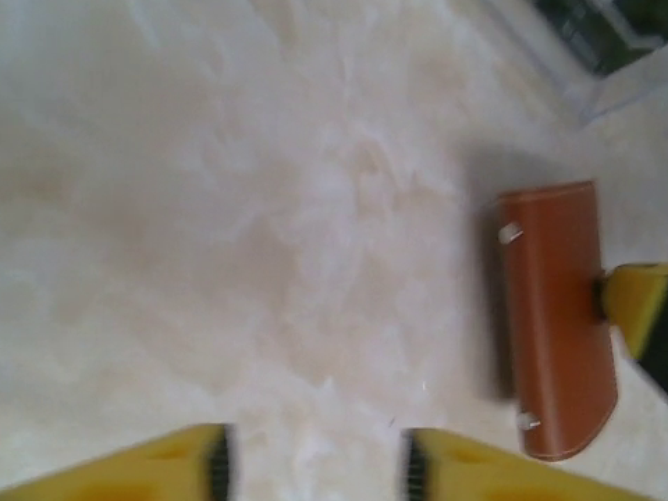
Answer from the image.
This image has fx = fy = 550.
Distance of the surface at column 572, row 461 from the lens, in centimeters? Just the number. 27.2
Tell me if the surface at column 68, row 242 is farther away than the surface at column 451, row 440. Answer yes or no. yes
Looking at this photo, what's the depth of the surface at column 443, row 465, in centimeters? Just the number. 7.5
